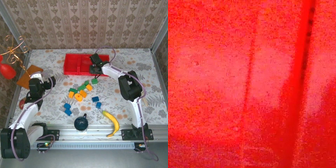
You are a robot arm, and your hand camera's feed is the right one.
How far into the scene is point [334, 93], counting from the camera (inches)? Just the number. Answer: 2.1
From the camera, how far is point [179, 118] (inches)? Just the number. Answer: 5.7
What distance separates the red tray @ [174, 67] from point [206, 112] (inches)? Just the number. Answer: 1.1
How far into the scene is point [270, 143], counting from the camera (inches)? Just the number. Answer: 2.2
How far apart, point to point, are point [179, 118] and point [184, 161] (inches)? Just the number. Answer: 0.8
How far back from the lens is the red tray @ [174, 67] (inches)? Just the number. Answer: 5.9
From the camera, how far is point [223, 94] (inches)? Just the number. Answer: 5.5
